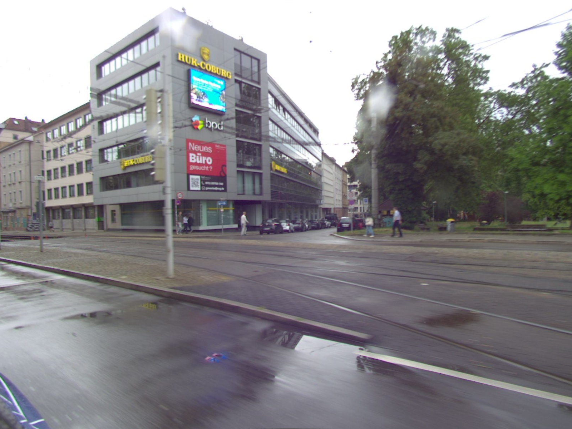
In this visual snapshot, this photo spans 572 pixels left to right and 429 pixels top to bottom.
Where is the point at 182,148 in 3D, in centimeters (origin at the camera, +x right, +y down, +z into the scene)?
(-902, -559, 3136)

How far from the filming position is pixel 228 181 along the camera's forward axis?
35.3 metres

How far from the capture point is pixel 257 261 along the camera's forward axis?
13297 millimetres

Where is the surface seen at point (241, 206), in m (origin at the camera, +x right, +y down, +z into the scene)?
(-5.15, -0.91, 41.85)

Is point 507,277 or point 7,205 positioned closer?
point 507,277

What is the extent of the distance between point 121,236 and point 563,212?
88311 mm

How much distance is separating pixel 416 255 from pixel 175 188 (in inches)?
877

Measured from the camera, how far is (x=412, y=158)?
2830 centimetres

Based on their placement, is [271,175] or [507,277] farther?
[271,175]

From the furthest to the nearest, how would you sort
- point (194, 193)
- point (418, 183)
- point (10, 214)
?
point (10, 214) > point (194, 193) > point (418, 183)

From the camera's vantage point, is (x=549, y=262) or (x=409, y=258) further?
(x=409, y=258)

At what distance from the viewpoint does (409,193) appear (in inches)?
1090

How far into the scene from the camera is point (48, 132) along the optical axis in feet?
190

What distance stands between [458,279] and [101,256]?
1510cm

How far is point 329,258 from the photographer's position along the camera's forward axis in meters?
14.3

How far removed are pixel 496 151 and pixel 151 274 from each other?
3483 cm

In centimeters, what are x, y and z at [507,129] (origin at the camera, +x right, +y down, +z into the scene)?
(2080, -775, 3311)

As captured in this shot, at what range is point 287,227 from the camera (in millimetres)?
37839

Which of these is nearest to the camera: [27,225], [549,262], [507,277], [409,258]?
[507,277]

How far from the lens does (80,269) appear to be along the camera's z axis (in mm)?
11757

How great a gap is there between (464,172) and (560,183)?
19.1 ft

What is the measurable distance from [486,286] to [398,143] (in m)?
19.9

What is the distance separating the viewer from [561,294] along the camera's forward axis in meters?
6.62
